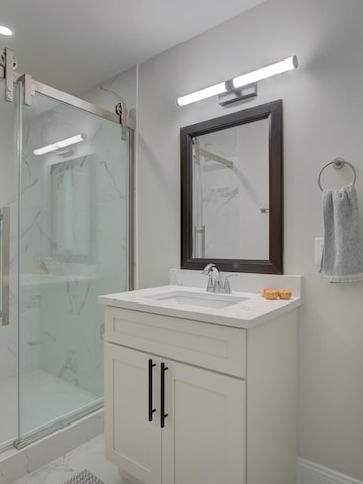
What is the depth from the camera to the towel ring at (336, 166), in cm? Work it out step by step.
Edges: (317, 175), (356, 175)
Real size across the line of sight ≈ 17.1 cm
Size in pixels = 356 − 317 = 39 px
Focal length ≈ 320 px
Depth = focal length × real size ÷ size in pixels = 320 × 17.1 ÷ 39 = 140.3 cm
